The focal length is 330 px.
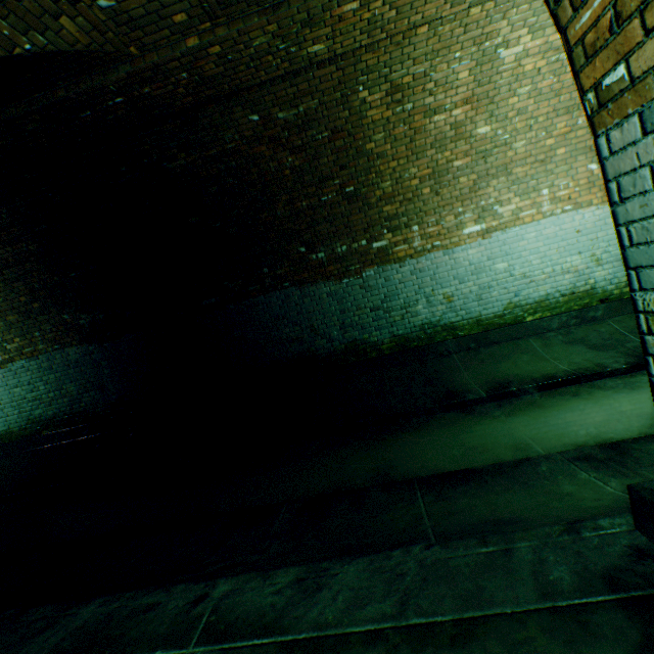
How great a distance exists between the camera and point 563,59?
458 cm

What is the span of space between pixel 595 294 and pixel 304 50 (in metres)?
5.84

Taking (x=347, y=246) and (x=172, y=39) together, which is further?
(x=347, y=246)

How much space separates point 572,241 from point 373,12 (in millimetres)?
4647

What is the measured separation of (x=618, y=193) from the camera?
4.30 ft

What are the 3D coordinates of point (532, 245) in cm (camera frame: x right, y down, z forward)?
(355, -140, 563)

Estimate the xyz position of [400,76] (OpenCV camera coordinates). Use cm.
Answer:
(99, -342, 445)

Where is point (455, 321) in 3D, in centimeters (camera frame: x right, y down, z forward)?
(232, -10, 591)

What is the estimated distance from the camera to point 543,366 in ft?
16.2

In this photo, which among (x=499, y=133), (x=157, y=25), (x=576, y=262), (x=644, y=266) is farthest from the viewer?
(x=576, y=262)

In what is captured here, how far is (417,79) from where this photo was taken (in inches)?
178

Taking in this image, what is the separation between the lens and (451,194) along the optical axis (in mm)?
5598

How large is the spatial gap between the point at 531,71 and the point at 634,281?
504 cm

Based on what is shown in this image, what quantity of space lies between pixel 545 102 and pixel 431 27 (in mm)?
2283

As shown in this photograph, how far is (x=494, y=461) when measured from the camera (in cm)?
321

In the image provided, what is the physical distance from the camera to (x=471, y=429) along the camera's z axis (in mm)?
3936

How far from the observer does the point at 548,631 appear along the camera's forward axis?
4.12ft

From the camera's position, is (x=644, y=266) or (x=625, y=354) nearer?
(x=644, y=266)

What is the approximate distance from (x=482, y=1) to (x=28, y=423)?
1058cm

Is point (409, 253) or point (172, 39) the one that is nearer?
point (172, 39)

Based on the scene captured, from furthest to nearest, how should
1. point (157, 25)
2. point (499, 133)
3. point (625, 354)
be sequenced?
point (499, 133) → point (625, 354) → point (157, 25)

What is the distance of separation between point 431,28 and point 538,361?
4768 millimetres

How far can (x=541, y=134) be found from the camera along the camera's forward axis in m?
5.21
